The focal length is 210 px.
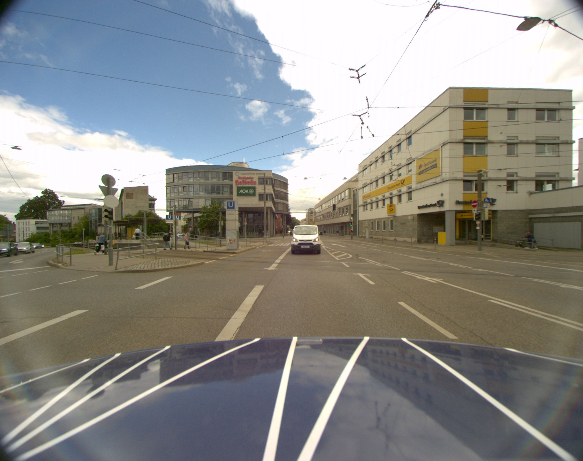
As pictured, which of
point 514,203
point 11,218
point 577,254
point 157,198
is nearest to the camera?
point 577,254

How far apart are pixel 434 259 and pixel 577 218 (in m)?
15.9

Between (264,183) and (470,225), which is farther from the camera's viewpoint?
(264,183)

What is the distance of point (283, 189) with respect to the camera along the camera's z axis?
64.6 m

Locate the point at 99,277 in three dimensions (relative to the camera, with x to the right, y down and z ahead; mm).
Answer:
(-7451, 1818, 8383)

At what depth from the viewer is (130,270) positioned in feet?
30.2

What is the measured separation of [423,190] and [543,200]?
9595 mm

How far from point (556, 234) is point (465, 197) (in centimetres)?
779

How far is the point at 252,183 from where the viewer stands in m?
45.5

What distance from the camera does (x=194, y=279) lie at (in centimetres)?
739

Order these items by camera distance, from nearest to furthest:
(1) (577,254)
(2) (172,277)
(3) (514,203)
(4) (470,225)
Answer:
(2) (172,277)
(1) (577,254)
(3) (514,203)
(4) (470,225)

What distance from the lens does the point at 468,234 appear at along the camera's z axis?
23585 mm

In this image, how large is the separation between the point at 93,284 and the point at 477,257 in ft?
62.7

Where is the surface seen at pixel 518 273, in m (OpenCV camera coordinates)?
(8.78, 1.66, 8.01)

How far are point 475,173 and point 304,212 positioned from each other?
1193 inches

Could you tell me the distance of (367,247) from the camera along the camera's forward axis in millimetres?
20576

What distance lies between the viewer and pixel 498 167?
19747 millimetres

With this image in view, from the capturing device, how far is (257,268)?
9.40m

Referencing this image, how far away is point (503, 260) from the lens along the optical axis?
466 inches

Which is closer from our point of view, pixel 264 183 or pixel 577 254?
pixel 577 254

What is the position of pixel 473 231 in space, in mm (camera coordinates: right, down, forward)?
(21994, 174, 25249)

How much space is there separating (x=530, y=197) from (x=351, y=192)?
3239 cm

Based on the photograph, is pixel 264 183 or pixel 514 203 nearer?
pixel 514 203
